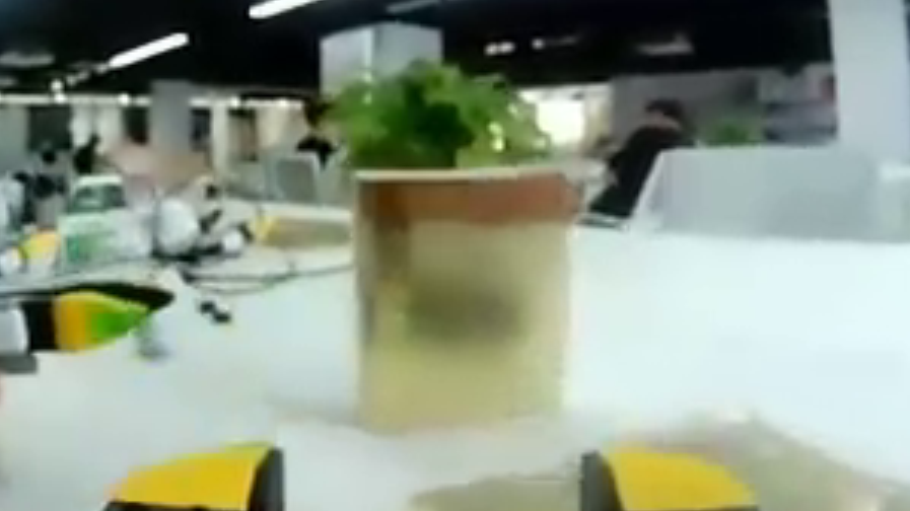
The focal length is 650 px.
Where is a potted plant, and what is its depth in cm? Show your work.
Location: (464, 223)
Edge pixels: (354, 251), (569, 232)
Apparent size = sqrt((569 - 354)^2 + (251 - 232)^2) = 216 px
True size ≈ 12.8 cm
Distance from the camera = focal length * true size / apparent size = 650 * 12.8 / 216 = 38.5 cm
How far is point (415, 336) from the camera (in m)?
0.37
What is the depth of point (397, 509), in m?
0.27
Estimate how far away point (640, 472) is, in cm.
9.4
